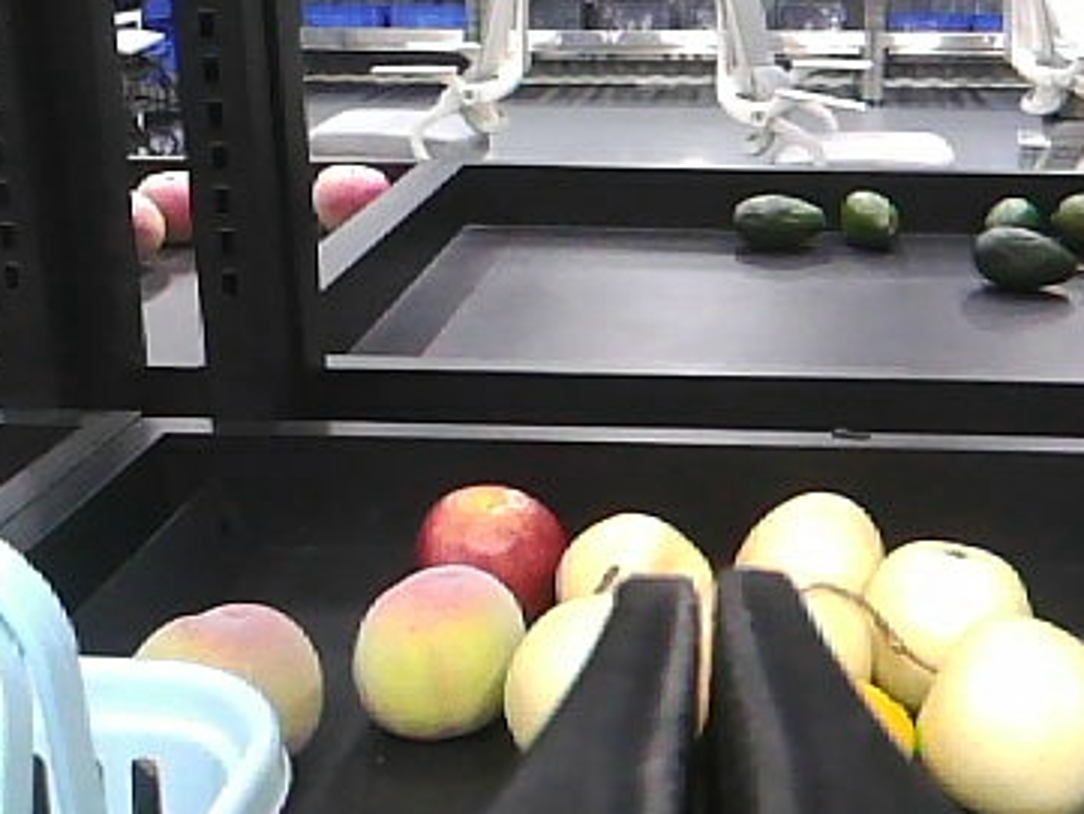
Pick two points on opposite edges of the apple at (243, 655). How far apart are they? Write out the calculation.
Actual size ≈ 7.2 cm
Opposite edges: (180, 616), (322, 705)
Size in the image = √((322 - 180)² + (705 - 616)²) = 168 px
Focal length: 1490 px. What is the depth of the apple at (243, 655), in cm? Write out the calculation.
Depth = focal length · actual size / size in the image = 1490 · 7.2 / 168 = 63.9 cm
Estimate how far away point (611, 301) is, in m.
1.330
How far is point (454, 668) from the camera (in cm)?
65.4
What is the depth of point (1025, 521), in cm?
84.2
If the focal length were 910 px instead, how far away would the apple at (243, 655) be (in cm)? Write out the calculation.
Depth = focal length · actual size / size in the image = 910 · 7.2 / 168 = 39.0 cm
